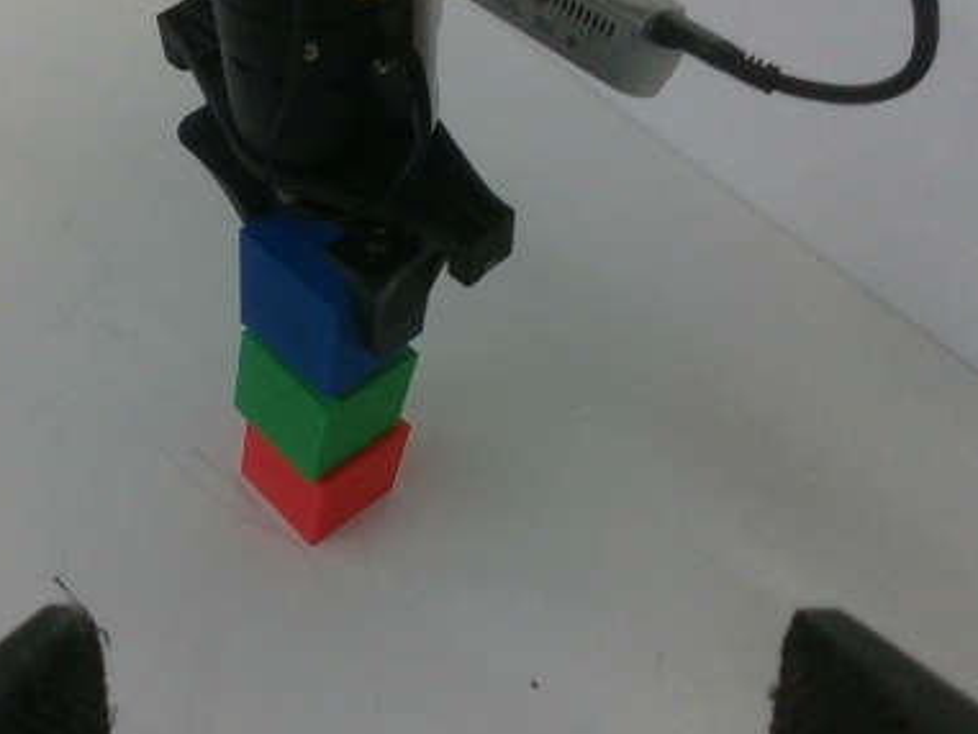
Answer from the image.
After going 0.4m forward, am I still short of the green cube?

no

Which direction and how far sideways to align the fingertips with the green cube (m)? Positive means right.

-0.031

